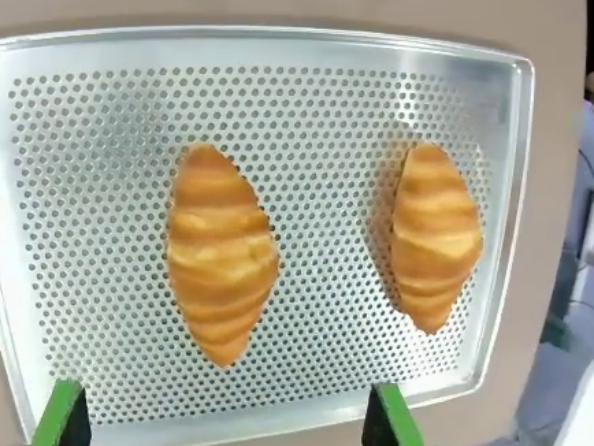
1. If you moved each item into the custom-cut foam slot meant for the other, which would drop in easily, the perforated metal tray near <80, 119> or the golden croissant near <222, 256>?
The golden croissant.
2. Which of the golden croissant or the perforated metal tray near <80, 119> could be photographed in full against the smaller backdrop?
The golden croissant.
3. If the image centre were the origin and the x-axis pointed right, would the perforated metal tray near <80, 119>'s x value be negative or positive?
Negative.
